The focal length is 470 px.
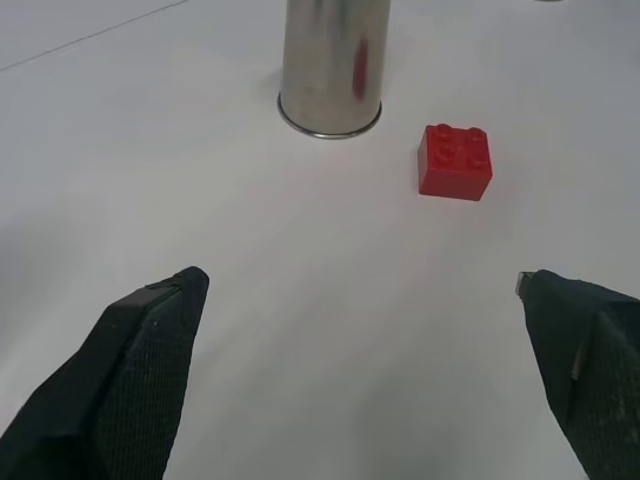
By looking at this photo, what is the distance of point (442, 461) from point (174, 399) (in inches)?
4.19

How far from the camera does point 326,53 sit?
0.233 metres

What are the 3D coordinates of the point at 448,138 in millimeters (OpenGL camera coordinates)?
(66, 52, -237)

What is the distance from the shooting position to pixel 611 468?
0.067m

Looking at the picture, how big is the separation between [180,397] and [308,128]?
0.203 meters

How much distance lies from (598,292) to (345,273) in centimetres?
13.8

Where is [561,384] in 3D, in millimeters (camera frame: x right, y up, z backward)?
(43, -25, -80)

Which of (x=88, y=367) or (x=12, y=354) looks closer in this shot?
(x=88, y=367)

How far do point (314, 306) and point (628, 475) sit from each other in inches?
5.67

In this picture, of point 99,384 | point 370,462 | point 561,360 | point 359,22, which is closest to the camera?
point 99,384

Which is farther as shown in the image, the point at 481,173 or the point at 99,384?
the point at 481,173

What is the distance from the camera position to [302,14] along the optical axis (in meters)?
0.226

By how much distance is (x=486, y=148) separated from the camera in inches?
9.24

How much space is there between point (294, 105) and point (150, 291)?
19.8 centimetres

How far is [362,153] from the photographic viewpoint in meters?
0.257

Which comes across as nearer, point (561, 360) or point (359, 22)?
point (561, 360)

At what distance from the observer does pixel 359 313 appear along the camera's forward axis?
197 mm

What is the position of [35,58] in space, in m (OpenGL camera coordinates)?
(-0.180, 0.116, -0.294)

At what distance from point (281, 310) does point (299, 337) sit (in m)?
0.015

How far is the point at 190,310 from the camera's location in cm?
9.2

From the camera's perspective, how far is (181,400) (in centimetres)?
8.5

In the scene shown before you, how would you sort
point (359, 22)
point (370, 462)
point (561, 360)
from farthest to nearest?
point (359, 22)
point (370, 462)
point (561, 360)

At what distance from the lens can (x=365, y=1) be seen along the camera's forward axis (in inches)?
8.48
